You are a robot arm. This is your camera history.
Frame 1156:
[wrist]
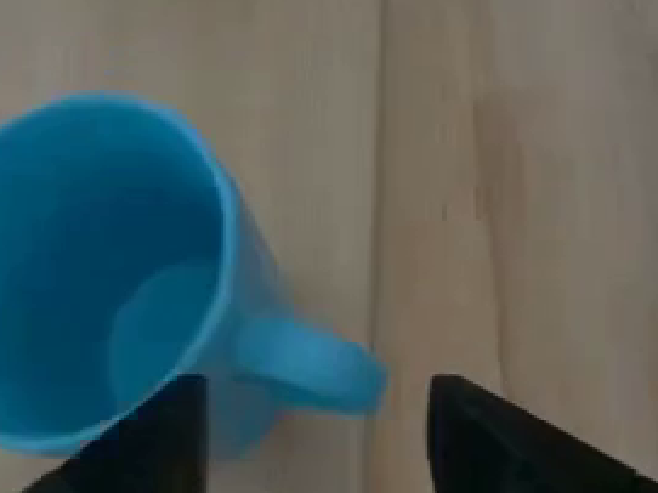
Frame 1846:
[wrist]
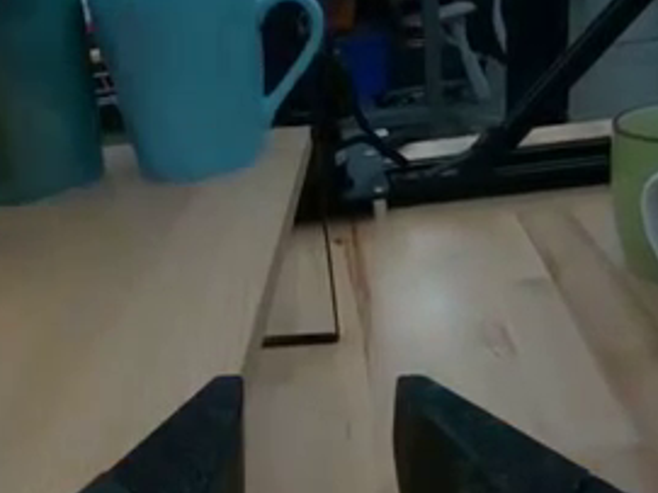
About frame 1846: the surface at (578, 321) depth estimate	51.7 centimetres.
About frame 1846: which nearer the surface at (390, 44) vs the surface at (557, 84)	The surface at (557, 84).
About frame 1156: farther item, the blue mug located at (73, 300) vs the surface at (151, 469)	The blue mug located at (73, 300).
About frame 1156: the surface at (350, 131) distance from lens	27.6 centimetres.
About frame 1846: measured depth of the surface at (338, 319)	55.1 centimetres.
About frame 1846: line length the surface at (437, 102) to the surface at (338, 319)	257.6 centimetres.
